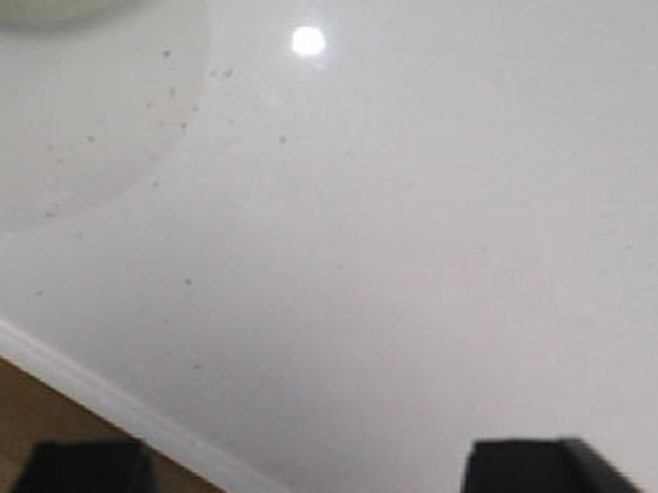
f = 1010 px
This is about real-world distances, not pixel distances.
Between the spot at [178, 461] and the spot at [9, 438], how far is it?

roughly 76.0cm

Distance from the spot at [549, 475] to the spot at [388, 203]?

roughly 24.6cm

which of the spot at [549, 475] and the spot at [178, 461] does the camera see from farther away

the spot at [178, 461]

